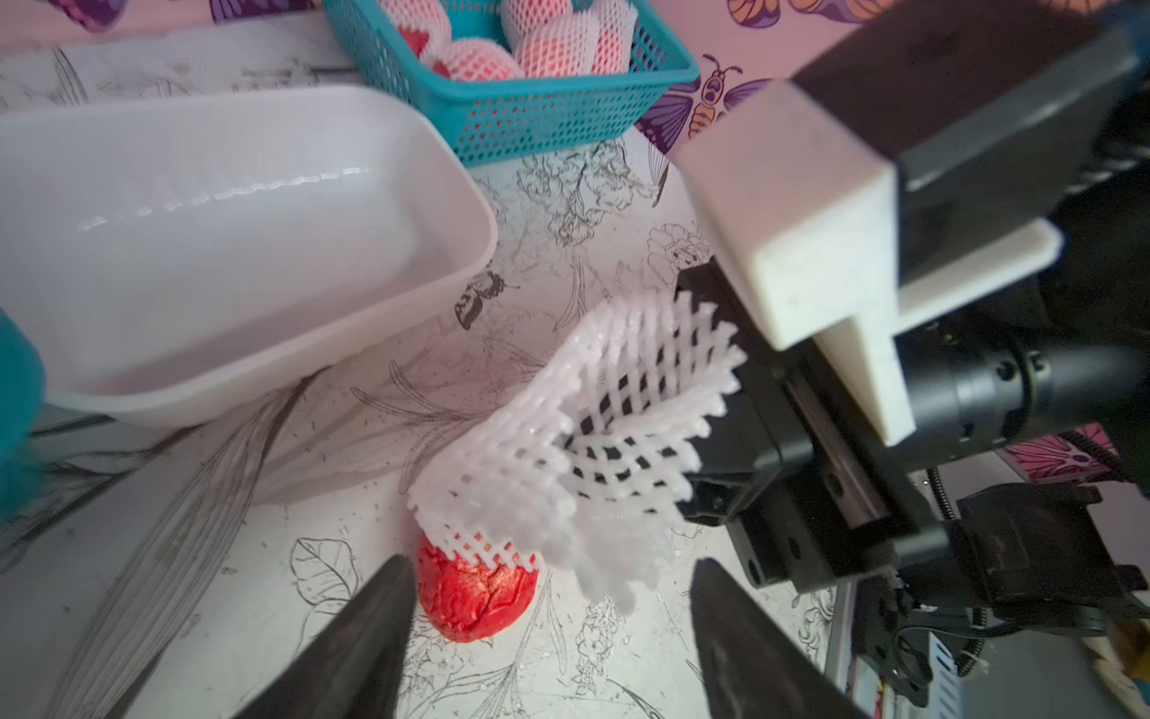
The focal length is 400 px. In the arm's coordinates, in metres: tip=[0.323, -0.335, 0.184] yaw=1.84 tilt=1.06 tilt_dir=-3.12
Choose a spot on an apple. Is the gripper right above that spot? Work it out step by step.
Apple: at (476, 595)
Going straight down, the gripper lands at: (457, 595)
Error right in the image ≈ 0.008 m
Error up in the image ≈ 0.000 m
Image right, in the arm's axes = (cos(yaw), sin(yaw)) = (cos(1.84), sin(1.84)) = (-0.266, 0.964)
Image up, in the arm's axes = (-sin(yaw), cos(yaw)) = (-0.964, -0.266)
Move = error right × image right + error up × image up = 0.008 × (-0.266, 0.964) + 0.000 × (-0.964, -0.266) = (-0.002, 0.008) m
Goal = tip + move = (0.323, -0.335) + (-0.002, 0.008) = (0.321, -0.327) m
Length of the move = √((-0.002)² + 0.008²) = 0.008 m
Lined up (within 0.02 m)? 0.008 < 0.02, so yes
